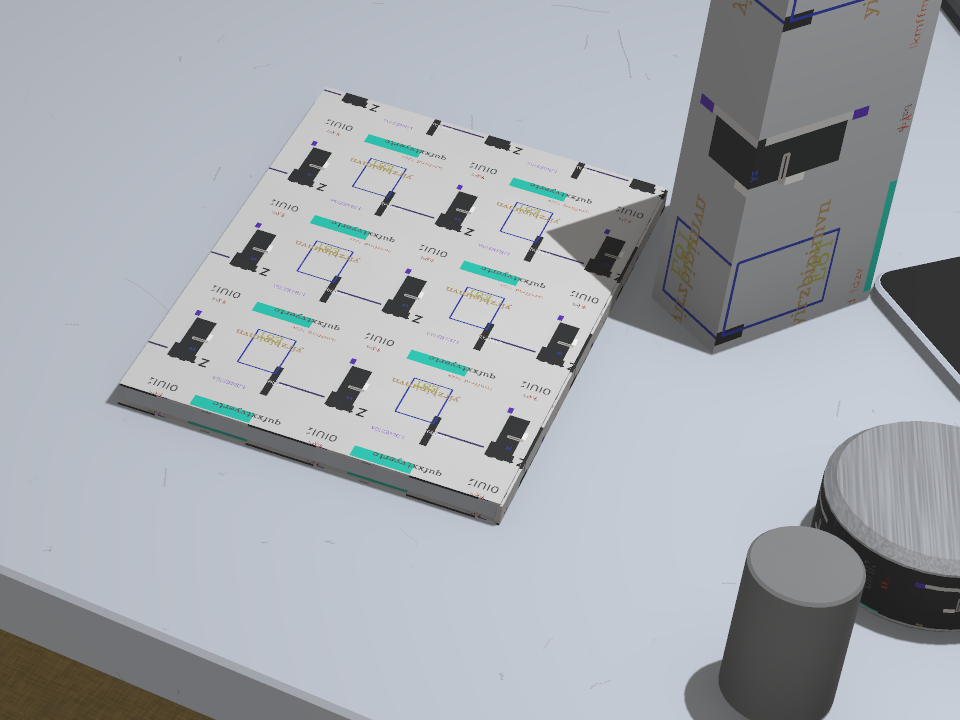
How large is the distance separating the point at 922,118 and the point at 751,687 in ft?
1.310

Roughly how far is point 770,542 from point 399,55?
0.392 meters

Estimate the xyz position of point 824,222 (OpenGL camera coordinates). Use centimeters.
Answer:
(13.4, 5.4, -137.7)

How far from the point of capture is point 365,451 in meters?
1.296

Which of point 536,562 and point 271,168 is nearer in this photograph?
point 536,562

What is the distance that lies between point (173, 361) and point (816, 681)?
278mm

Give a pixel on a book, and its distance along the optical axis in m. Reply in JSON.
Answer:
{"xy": [400, 304], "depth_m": 1.368}

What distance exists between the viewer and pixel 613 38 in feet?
5.099

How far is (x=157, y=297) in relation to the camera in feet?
4.489

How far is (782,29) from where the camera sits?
4.234 feet

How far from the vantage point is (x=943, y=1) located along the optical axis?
1.603m

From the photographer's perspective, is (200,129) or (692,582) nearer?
(692,582)

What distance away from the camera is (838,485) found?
1.277 metres

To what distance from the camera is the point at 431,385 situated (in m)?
1.331

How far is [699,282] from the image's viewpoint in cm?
137.8

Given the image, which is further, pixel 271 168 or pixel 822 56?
pixel 271 168

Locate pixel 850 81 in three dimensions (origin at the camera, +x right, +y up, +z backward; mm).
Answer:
(140, 105, -1333)
